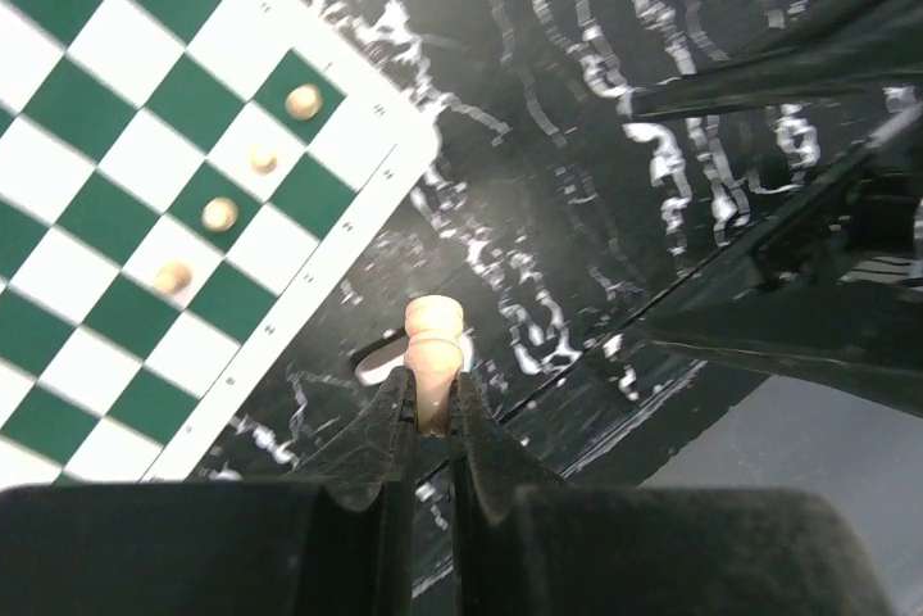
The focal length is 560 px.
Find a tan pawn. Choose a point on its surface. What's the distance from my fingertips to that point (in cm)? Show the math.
Where the fingertips would meet: at (432, 379), depth ≈ 14.9 cm
Tan pawn: at (433, 340), depth ≈ 14.8 cm
Forward = object depth − fingertip depth = 14.8 − 14.9 = -0.1 cm
Right of the fingertips ≈ 0.0 cm
Down from the fingertips ≈ -1.0 cm
Straight-line distance = √(forward² + right² + down²) = √((-0.1)² + 0.0² + (-1.0)²) = 1.0 cm
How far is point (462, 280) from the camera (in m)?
0.35
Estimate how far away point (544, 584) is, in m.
0.03
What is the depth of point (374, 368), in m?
0.32
